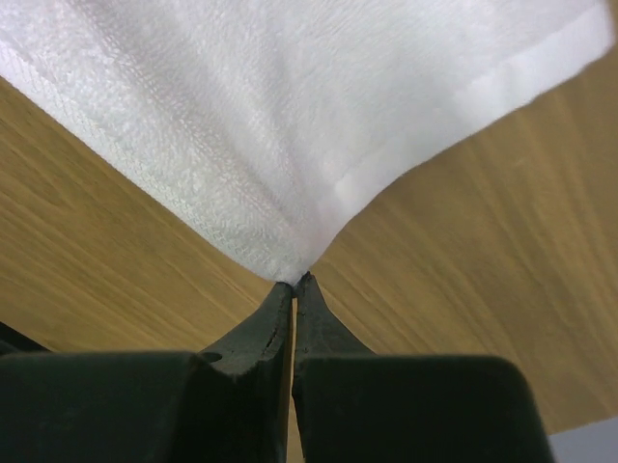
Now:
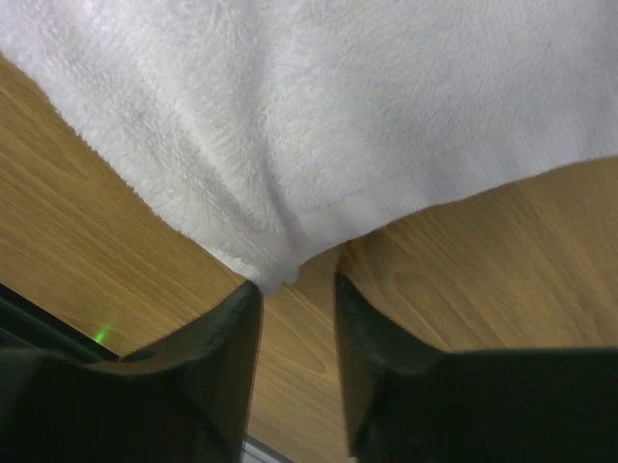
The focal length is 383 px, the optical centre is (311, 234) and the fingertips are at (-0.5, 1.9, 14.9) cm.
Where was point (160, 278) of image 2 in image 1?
[130, 289]
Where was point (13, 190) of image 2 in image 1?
[11, 226]
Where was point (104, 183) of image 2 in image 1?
[88, 213]
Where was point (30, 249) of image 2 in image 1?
[20, 277]
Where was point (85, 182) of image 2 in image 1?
[72, 214]
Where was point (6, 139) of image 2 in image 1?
[12, 185]
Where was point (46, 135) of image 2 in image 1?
[44, 179]
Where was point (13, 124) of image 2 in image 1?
[18, 174]
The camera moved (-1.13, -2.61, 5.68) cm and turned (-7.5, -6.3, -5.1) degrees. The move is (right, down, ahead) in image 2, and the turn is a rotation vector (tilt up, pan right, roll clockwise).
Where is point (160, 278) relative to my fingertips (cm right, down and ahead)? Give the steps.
Same point in image 1: (130, 289)
Lens distortion: small
Corrected for the turn = (130, 289) rotated by (7.5, 6.3, 5.1) degrees = (179, 224)
Parallax in y = 224 - 278 = -54 px
Pixels from centre = 224 - 234 = -10 px
Depth = (focal length * move down - pixels from centre * move ahead) / parallax = (383 * (-2.61) - (-10) * 5.68) / (-54) = (-999.63 - (-56.8)) / (-54) = -942.83 / (-54) = 17.5 cm
Right of the camera = (x - centre x) * depth / focal length = (160 - 311) * 17.5 / 383 = -6.9 cm
Down from the camera = (y - centre y) * depth / focal length = (278 - 234) * 17.5 / 383 = 2.0 cm
From the fingertips = (right, down, depth) - fingertips = (-6.9, 2.0, 17.5) - (-0.5, 1.9, 14.9) = (-6.4, 0.1, 2.6) cm
Would closing now pinch that exact spot? no
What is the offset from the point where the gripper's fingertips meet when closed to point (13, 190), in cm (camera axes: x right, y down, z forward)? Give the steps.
Same point in image 1: (11, 226)
Lens distortion: small
Corrected for the turn = (11, 226) rotated by (7.5, 6.3, 5.1) degrees = (74, 155)
Parallax in x = 74 - 13 = 61 px
Pixels from centre = 74 - 311 = -237 px
Depth = (focal length * move right - pixels from centre * move ahead) / parallax = (383 * (-1.13) - (-237) * 5.68) / 61 = (-432.79 - (-1346.16)) / 61 = 913.37 / 61 = 15.0 cm
Right of the camera ≈ -11.9 cm
Down from the camera ≈ -1.7 cm
From the fingertips = (right, down, depth) - fingertips = (-11.9, -1.7, 15.0) - (-0.5, 1.9, 14.9) = (-11.4, -3.6, 0.1) cm
Would closing now pinch that exact spot? no
